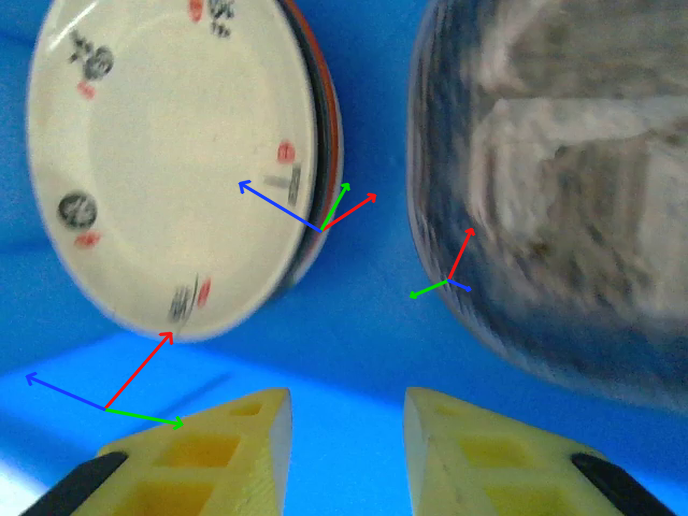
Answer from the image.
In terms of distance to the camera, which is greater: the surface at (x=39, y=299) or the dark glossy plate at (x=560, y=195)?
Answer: the surface at (x=39, y=299)
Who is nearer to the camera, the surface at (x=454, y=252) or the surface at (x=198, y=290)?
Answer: the surface at (x=454, y=252)
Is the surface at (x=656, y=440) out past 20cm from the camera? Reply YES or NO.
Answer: NO
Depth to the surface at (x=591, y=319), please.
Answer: 12.9cm
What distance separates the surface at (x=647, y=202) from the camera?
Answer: 12.2cm
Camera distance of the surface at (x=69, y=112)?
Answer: 20.3cm
